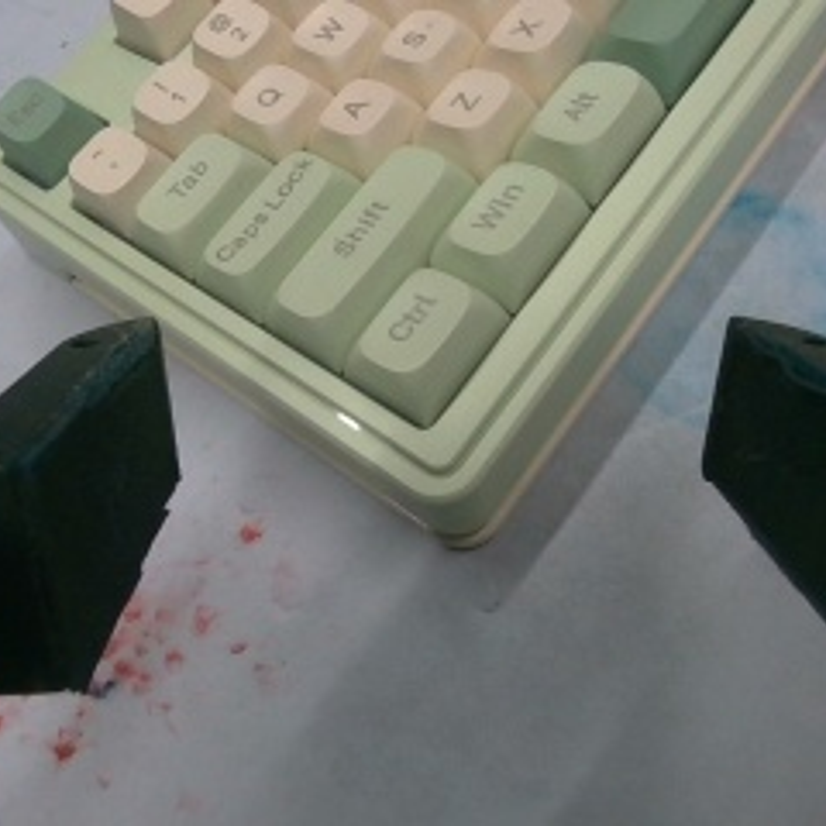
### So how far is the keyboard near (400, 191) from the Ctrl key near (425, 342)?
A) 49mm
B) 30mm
B

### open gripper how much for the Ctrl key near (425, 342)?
17mm

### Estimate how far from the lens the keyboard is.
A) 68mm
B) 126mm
B

